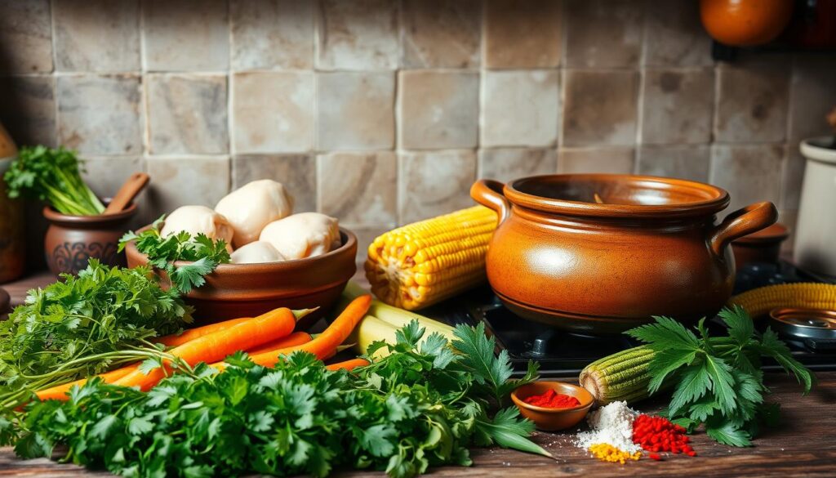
The camera's distance to the leafy green garnish near 718,373 comes out to 115 centimetres.
The orange carrot bunch near 237,338 sits 123 centimetres from the camera.
From the camera's viewpoint, the farther of point 563,49 and the terracotta vessel near 611,247 is point 563,49.
From the camera's viewpoint, the farther of the carrot near 222,344 and point 739,192 is point 739,192.
